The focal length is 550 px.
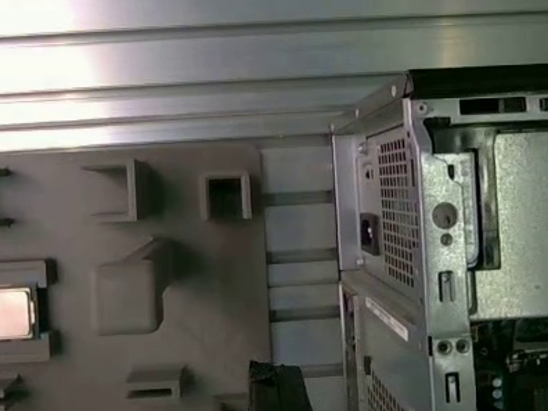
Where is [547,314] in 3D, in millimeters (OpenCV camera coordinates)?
(112, 44, 232)

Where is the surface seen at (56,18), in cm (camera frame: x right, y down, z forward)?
(-15.2, -13.0, 36.5)

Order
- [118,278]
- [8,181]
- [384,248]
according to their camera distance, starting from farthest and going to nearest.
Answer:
[8,181] → [384,248] → [118,278]

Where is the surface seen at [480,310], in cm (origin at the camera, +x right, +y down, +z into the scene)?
(8.4, 4.2, 22.9)

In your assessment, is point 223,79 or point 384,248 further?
point 223,79

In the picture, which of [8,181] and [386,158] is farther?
[8,181]

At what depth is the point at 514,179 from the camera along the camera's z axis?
227mm

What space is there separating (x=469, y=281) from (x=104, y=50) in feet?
0.915

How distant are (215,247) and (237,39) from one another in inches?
5.70

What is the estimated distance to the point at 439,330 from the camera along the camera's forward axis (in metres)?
0.212

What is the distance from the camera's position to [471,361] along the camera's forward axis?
213 mm

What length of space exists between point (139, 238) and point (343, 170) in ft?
0.478

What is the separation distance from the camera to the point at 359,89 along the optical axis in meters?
0.383

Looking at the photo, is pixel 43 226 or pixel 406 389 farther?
pixel 43 226

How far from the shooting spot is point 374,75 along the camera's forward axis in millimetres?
384

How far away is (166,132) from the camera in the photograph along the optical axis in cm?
37.3

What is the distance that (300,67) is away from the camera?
37.9cm

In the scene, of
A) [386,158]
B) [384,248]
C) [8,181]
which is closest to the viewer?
[386,158]

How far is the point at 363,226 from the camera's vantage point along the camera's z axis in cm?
35.5

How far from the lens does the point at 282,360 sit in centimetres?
38.1

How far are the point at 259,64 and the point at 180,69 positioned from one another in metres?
0.055

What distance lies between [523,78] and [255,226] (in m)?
0.204

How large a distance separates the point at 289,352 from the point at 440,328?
0.186 m
